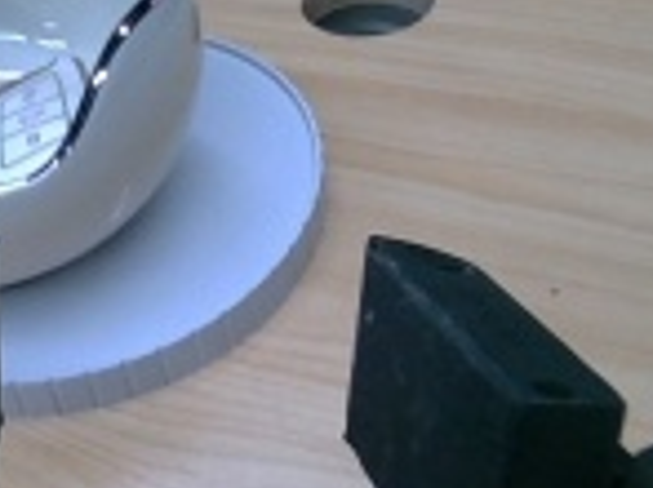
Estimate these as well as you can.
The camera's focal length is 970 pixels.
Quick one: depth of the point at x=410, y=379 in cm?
9.5 cm
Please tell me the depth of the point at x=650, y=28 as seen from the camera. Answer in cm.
36.8 cm
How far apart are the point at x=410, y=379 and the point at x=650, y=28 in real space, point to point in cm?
30.3 cm
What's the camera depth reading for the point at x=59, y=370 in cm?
24.8 cm
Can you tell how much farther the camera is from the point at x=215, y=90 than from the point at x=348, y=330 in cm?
5.7 cm
